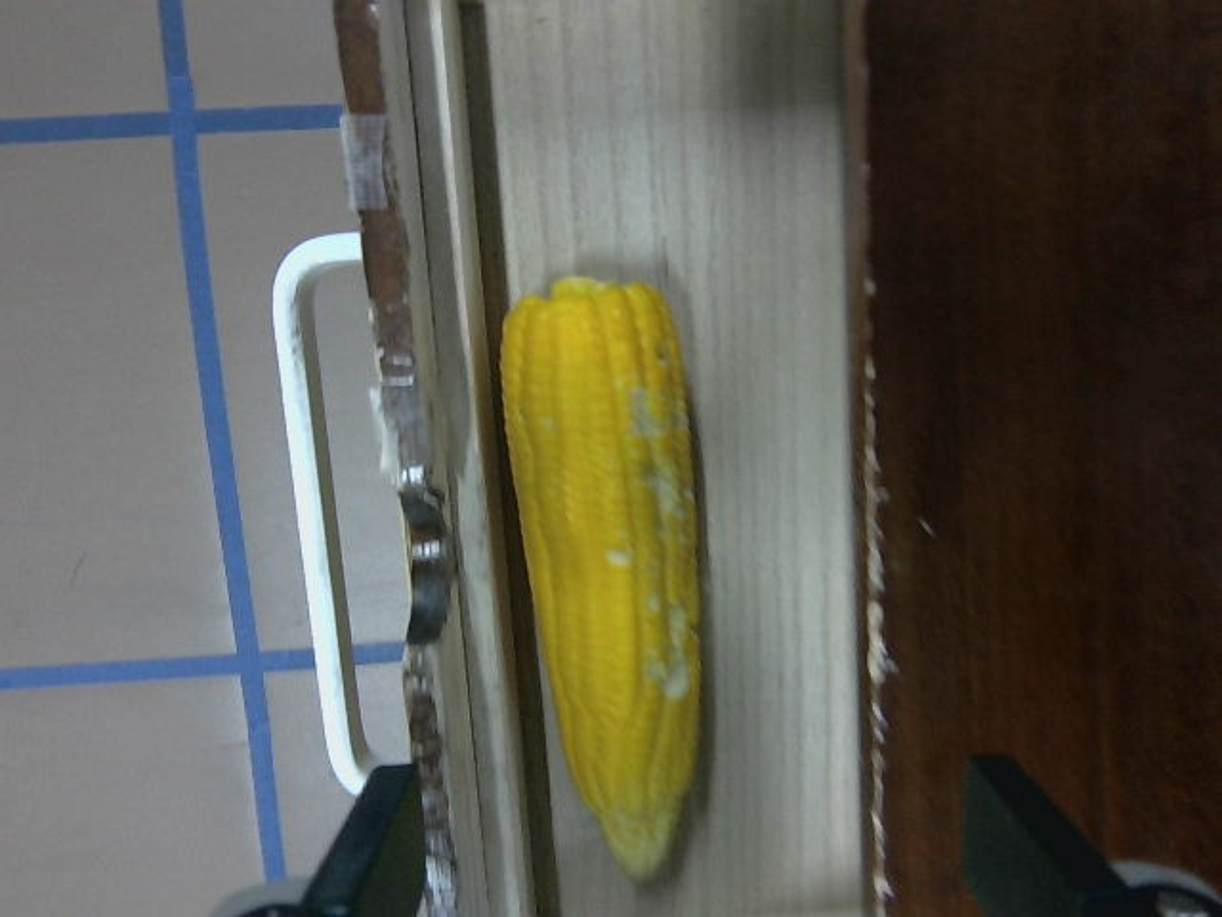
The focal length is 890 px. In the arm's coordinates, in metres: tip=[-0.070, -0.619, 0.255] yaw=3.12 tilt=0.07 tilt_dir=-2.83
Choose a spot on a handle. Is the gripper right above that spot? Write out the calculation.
Handle: at (329, 253)
Going straight down, the gripper lands at: (640, 636)
Error right in the image ≈ -0.083 m
Error up in the image ≈ 0.108 m
Image right, in the arm's axes = (cos(yaw), sin(yaw)) = (cos(3.12), sin(3.12)) = (-1.000, 0.022)
Image up, in the arm's axes = (-sin(yaw), cos(yaw)) = (-0.022, -1.000)
Move = error right × image right + error up × image up = -0.083 × (-1.000, 0.022) + 0.108 × (-0.022, -1.000) = (0.081, -0.110) m
Target = tip + move = (-0.070, -0.619) + (0.081, -0.110) = (0.011, -0.729) m
Length of the move = √(0.081² + (-0.110)²) = 0.137 m
Lined up (within 0.02 m)? 0.137 ≥ 0.02, so no
